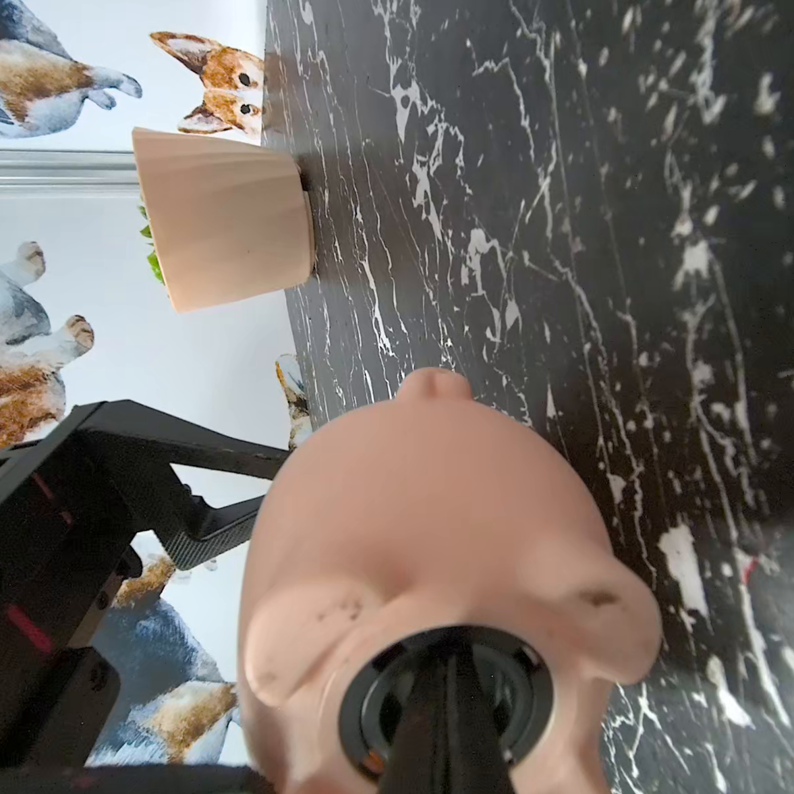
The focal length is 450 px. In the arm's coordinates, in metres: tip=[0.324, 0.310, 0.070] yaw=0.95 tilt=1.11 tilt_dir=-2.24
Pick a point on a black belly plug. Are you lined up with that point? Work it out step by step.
Black belly plug: at (356, 702)
Spot straight below the gripper: (455, 668)
Offset right in the picture ≈ 0.002 m
Offset up in the picture ≈ 0.006 m (measured in the arm's xy plane; from this camera angle, the point appears below the landing spot)
Picture right, in the arm's axes = (cos(yaw), sin(yaw)) = (cos(0.95), sin(0.95)) = (0.582, 0.813)
Picture up, in the arm's axes = (-sin(yaw), cos(yaw)) = (-0.813, 0.582)
Move = offset right * picture right + offset up * picture up = 0.002 * (0.582, 0.813) + 0.006 * (-0.813, 0.582) = (-0.004, 0.005) m
New position = tip + move = (0.324, 0.310) + (-0.004, 0.005) = (0.320, 0.315) m
Distance to move = sqrt((-0.004)^2 + 0.005^2) = 0.006 m
Lined up (within 0.02 m)? 0.006 < 0.02, so yes
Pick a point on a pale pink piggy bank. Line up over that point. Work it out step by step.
Pale pink piggy bank: at (425, 504)
Spot straight below the gripper: (455, 668)
Offset right in the picture ≈ -0.005 m
Offset up in the picture ≈ 0.036 m
Picture right, in the arm's axes = (cos(yaw), sin(yaw)) = (cos(0.95), sin(0.95)) = (0.582, 0.813)
Picture up, in the arm's axes = (-sin(yaw), cos(yaw)) = (-0.813, 0.582)
Move = offset right * picture right + offset up * picture up = -0.005 * (0.582, 0.813) + 0.036 * (-0.813, 0.582) = (-0.032, 0.017) m
New position = tip + move = (0.324, 0.310) + (-0.032, 0.017) = (0.292, 0.327) m
Distance to move = sqrt((-0.032)^2 + 0.017^2) = 0.036 m
Already lined up (within 0.02 m)? 0.036 >= 0.02, so no
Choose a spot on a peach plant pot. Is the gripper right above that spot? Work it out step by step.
Peach plant pot: at (224, 218)
Spot straight below the gripper: (455, 668)
Offset right in the picture ≈ -0.357 m
Offset up in the picture ≈ 0.068 m
Picture right, in the arm's axes = (cos(yaw), sin(yaw)) = (cos(0.95), sin(0.95)) = (0.582, 0.813)
Picture up, in the arm's axes = (-sin(yaw), cos(yaw)) = (-0.813, 0.582)
Move = offset right * picture right + offset up * picture up = -0.357 * (0.582, 0.813) + 0.068 * (-0.813, 0.582) = (-0.263, -0.251) m
New position = tip + move = (0.324, 0.310) + (-0.263, -0.251) = (0.061, 0.059) m
Distance to move = sqrt((-0.263)^2 + (-0.251)^2) = 0.364 m
Lined up (within 0.02 m)? 0.364 >= 0.02, so no
